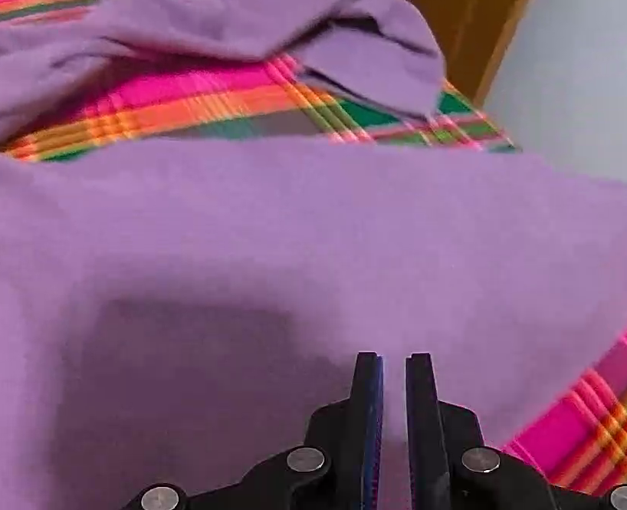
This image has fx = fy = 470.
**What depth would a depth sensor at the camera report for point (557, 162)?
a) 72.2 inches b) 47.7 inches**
b

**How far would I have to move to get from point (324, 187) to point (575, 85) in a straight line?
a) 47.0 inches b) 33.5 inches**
a

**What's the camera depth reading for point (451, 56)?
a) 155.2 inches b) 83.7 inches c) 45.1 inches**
c

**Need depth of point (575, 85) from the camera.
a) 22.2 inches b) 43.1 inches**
b

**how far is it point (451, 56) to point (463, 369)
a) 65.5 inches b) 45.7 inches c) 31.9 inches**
b

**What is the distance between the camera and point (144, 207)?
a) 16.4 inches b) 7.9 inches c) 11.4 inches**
b

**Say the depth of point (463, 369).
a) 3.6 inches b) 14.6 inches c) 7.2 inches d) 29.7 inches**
c

